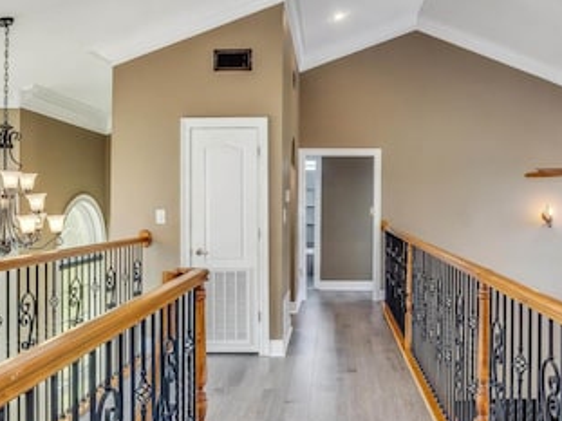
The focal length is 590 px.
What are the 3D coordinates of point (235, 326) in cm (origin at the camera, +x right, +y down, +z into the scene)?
(-38, 100, 523)

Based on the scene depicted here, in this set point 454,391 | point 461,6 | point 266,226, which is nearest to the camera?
point 454,391

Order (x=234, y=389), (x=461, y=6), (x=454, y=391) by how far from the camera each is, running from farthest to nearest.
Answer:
(x=461, y=6) → (x=234, y=389) → (x=454, y=391)

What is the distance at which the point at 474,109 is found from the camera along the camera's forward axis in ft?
24.8

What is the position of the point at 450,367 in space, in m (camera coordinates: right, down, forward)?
(1.00, 0.92, 3.41)

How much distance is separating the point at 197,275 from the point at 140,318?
68 centimetres

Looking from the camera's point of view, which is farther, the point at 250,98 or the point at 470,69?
the point at 470,69

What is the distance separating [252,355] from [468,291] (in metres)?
2.59

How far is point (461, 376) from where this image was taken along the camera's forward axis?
3.13 meters

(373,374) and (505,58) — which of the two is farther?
(505,58)

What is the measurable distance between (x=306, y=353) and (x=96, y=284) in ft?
6.03

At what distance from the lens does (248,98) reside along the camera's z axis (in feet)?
17.2

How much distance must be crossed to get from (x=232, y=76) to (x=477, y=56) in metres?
3.87

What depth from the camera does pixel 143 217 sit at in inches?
215

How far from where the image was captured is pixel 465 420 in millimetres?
3029

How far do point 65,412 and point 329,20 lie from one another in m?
4.67

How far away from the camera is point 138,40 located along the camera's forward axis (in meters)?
5.35

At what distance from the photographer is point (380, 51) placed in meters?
7.68

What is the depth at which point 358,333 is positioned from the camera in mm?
5890

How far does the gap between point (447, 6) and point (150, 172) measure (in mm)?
3970

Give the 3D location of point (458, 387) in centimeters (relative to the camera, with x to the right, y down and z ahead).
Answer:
(99, 98, 324)

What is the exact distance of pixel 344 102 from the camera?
25.3 ft
